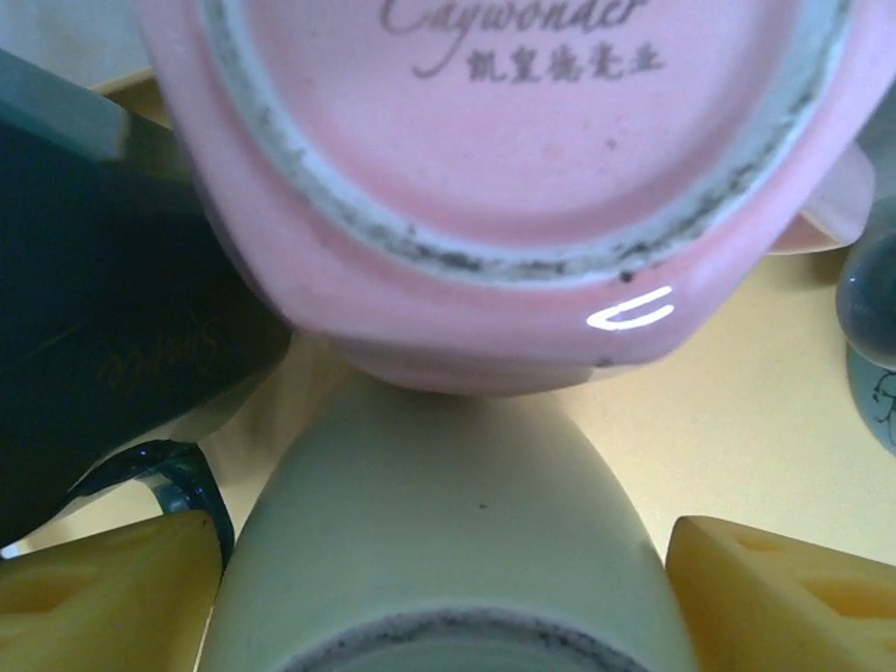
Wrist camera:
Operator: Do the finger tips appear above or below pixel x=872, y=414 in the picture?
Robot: Below.
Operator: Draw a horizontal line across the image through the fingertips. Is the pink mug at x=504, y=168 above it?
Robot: Yes.
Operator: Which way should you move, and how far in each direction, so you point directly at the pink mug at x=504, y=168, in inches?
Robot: Right: 0.2 in, up: 2.6 in.
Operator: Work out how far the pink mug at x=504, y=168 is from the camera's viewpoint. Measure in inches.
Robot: 1.6 in.
